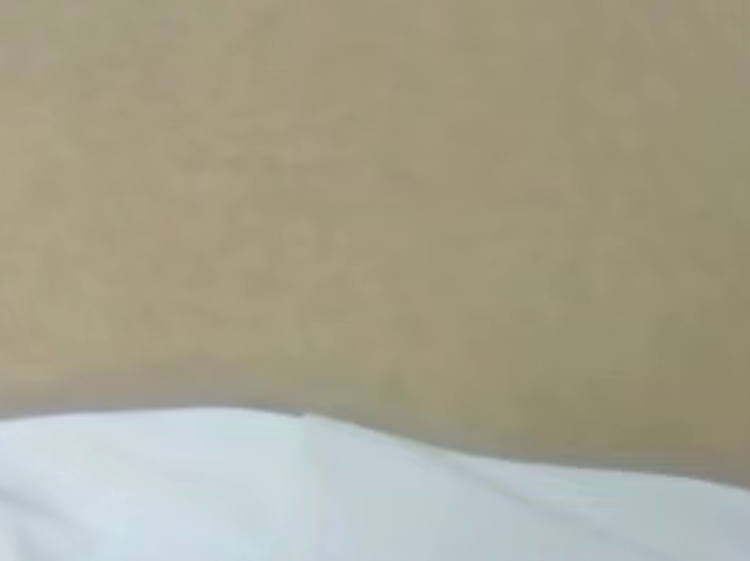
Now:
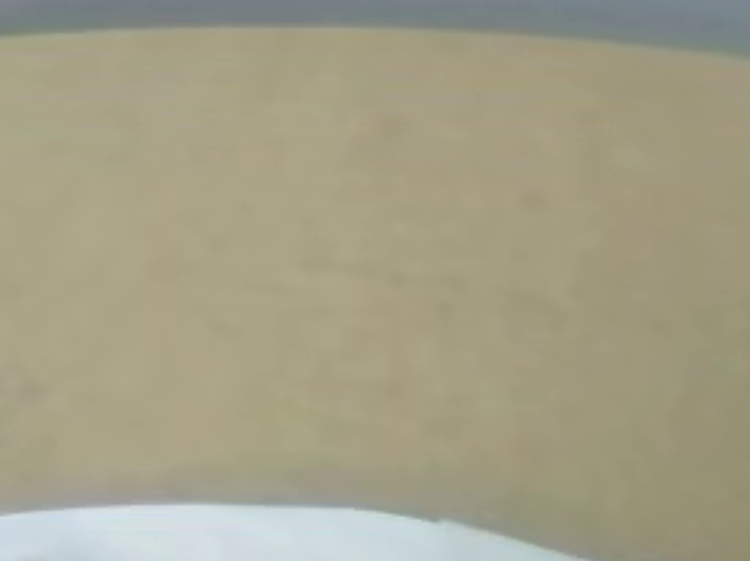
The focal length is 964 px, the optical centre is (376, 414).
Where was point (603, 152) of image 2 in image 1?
[484, 25]
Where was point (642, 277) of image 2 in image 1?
[524, 148]
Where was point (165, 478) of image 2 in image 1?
[53, 389]
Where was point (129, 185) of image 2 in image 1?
[11, 107]
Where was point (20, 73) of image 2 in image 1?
out of view
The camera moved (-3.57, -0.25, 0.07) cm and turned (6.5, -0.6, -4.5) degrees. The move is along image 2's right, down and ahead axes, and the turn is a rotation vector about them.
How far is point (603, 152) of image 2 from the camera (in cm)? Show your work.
In image 1: (484, 25)
Lens distortion: too large to triangulate
Estimated depth ≈ 37.9 cm
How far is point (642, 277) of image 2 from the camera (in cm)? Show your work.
In image 1: (524, 148)
Lens distortion: too large to triangulate
Estimated depth ≈ 34.8 cm
